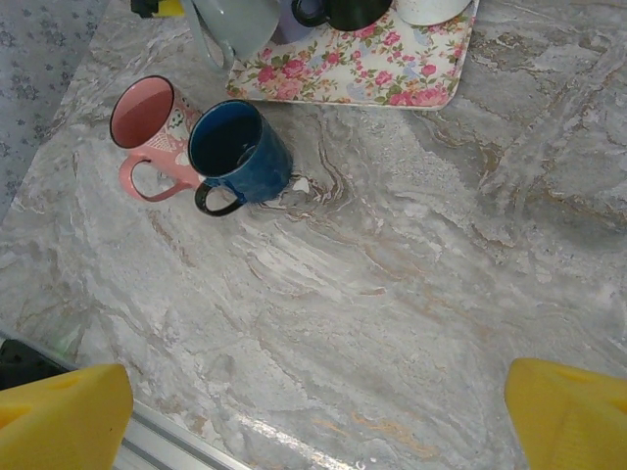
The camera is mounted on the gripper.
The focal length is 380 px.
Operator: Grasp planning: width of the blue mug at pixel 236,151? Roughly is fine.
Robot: That'd be about 9 centimetres.
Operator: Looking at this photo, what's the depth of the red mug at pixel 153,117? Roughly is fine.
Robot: Estimated at 45 centimetres.
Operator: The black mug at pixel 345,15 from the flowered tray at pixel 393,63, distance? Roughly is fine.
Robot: It comes to 9 centimetres.
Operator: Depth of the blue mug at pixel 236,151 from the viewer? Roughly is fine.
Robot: The camera is 46 centimetres from the blue mug at pixel 236,151.
